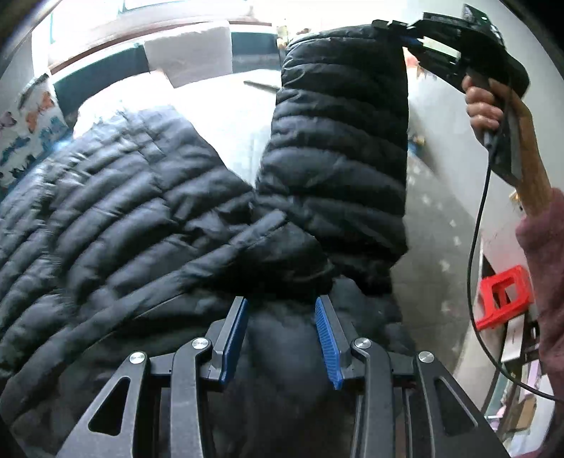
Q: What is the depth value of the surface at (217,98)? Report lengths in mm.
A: 430 mm
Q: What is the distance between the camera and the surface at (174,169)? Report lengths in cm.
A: 22.1 cm
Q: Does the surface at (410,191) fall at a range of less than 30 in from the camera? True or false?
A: True
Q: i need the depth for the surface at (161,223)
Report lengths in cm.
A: 18.4 cm
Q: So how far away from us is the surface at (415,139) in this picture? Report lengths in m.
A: 1.363 m
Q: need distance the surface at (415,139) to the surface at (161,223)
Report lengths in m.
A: 1.781 m
